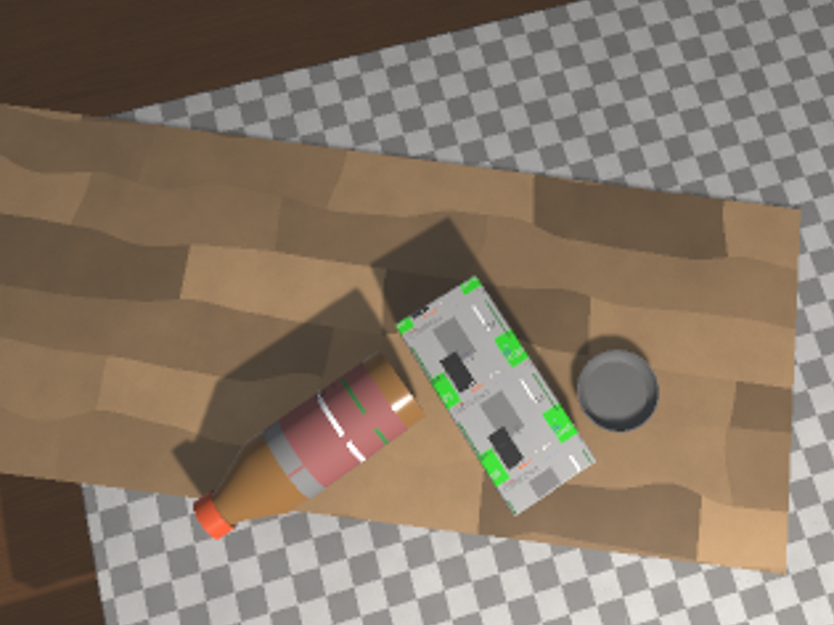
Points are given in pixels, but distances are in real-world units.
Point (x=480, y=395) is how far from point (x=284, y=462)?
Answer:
5 inches.
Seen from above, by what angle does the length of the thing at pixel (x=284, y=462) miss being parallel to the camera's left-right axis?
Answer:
34°.
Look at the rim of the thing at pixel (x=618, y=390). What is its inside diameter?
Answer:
2 inches.
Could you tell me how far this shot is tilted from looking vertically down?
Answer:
12°.
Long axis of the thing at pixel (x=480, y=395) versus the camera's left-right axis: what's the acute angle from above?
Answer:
58°.
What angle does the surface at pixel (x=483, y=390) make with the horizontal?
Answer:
0°.
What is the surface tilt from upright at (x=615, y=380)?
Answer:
90°.
